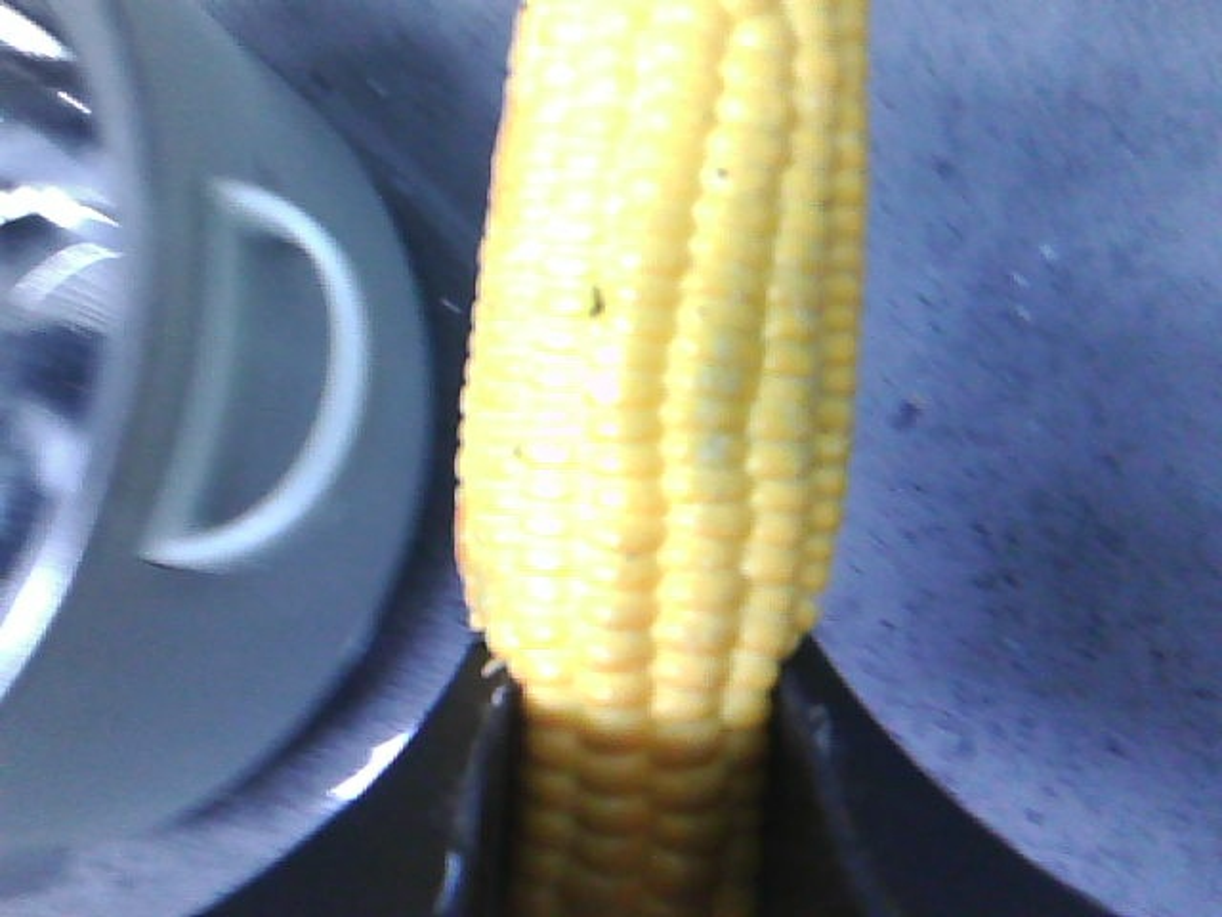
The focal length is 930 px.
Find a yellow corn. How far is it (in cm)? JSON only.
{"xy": [659, 390], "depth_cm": 9.1}
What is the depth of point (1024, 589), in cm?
25.0
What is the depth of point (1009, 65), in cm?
27.7
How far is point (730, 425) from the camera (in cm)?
9.2
